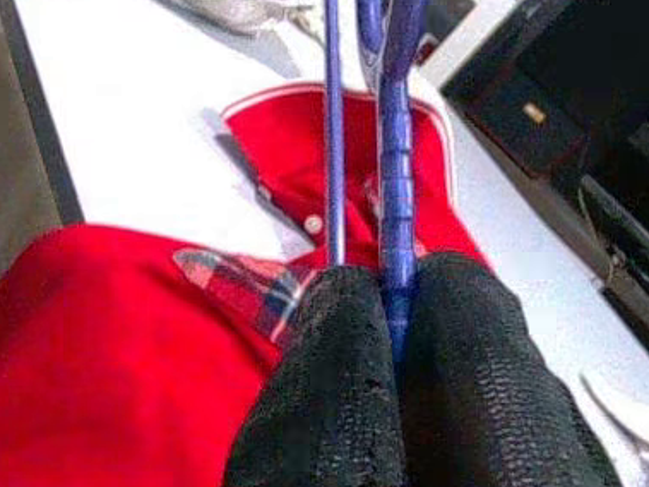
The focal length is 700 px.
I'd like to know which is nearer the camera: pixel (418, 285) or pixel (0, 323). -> Pixel (418, 285), it seems.
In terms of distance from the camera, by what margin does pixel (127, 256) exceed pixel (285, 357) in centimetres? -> 20.9cm behind.
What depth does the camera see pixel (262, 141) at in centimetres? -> Close to 45.3cm.
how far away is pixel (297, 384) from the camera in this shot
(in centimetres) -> Maybe 6.9cm.
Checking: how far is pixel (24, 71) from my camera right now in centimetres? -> Its depth is about 37.7cm.
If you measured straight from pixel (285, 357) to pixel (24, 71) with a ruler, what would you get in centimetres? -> Somewhere around 35.7cm.
